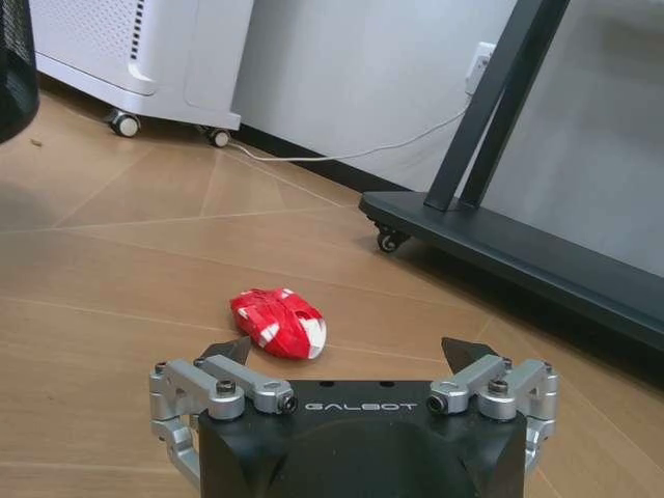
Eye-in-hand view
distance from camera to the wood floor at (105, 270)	38 centimeters
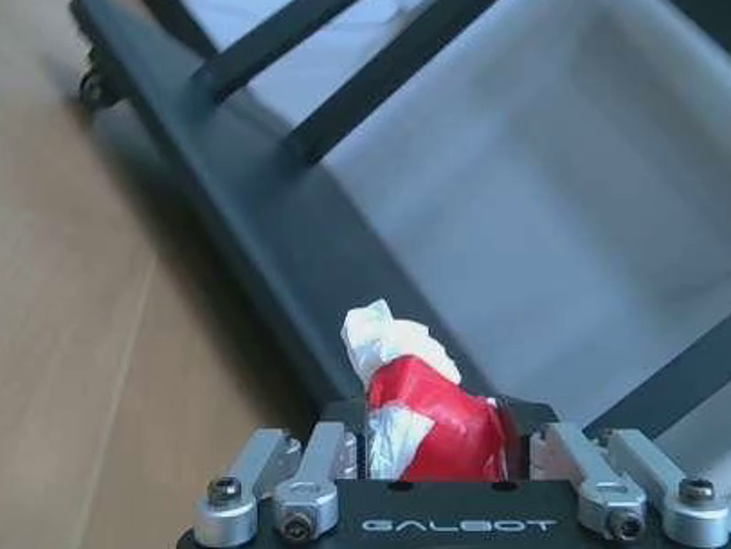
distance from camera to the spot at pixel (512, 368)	92 centimeters
